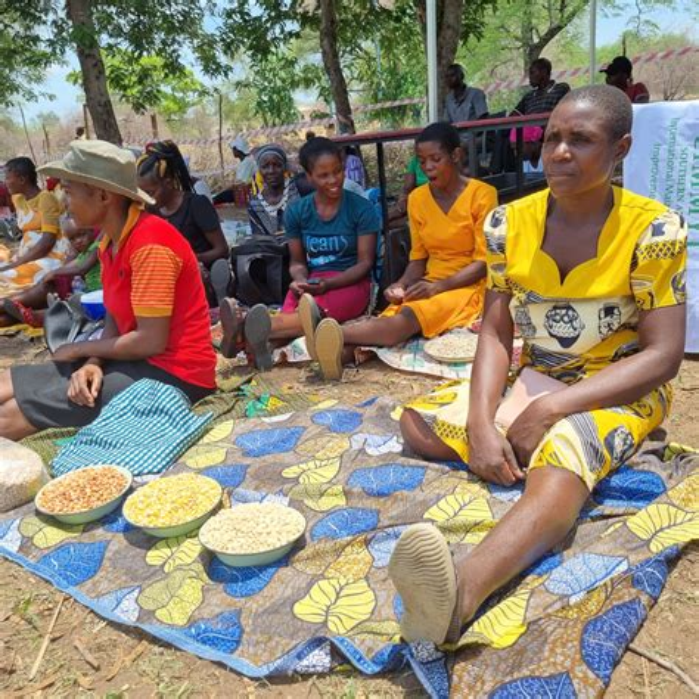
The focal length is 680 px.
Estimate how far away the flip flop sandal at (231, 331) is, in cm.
407.8
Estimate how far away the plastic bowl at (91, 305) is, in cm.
391.8
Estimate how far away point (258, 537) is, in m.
2.182
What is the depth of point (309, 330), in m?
3.852
